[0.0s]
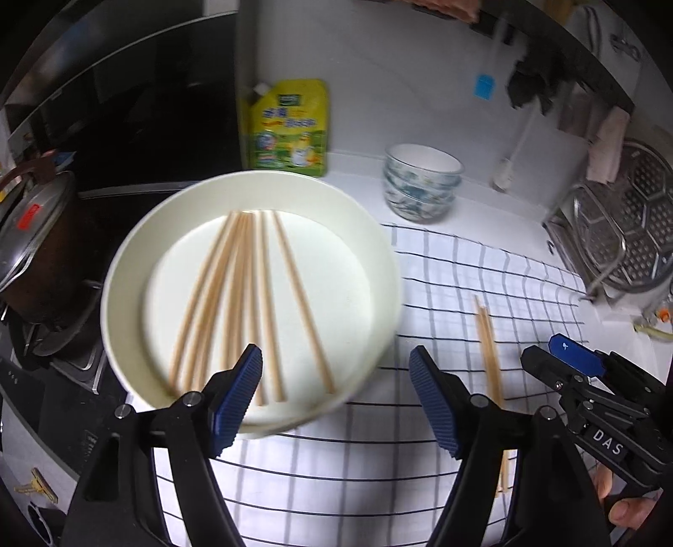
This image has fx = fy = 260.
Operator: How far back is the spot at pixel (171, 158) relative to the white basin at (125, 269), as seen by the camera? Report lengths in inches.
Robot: 5.2
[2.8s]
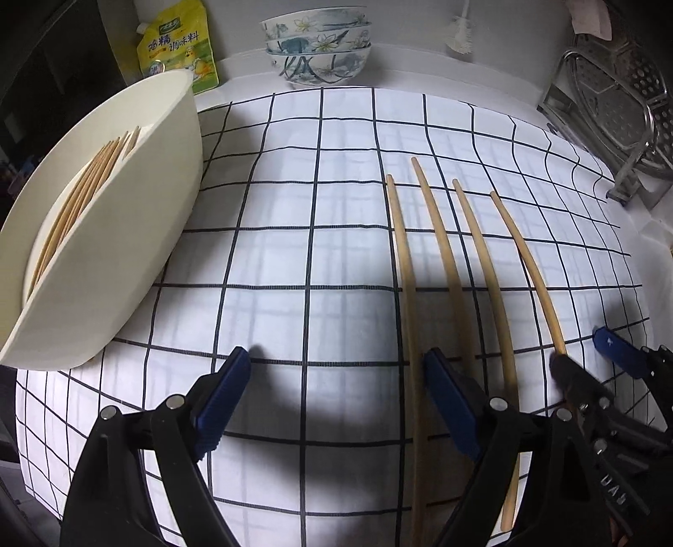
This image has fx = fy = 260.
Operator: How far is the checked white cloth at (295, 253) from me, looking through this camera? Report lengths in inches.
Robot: 5.6
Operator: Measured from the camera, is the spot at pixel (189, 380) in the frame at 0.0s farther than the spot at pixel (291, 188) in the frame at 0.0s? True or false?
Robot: False.
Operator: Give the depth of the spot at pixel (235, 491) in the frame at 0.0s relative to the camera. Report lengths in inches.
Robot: 6.4
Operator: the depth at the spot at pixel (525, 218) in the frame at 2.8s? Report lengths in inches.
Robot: 6.2
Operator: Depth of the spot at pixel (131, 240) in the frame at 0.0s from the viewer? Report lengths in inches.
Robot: 8.3
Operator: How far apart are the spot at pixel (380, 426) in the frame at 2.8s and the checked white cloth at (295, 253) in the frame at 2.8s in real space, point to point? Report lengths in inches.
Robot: 4.0
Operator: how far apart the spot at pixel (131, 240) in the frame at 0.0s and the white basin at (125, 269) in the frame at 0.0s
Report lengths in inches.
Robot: 1.2
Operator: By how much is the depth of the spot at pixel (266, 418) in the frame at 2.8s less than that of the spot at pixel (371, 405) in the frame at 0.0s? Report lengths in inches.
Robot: 4.8
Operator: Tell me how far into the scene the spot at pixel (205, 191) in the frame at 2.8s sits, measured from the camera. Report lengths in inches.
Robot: 6.5
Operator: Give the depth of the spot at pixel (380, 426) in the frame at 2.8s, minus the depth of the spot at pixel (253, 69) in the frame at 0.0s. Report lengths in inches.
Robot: -7.1
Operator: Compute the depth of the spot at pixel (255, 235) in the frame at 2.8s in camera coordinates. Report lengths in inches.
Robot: 5.8
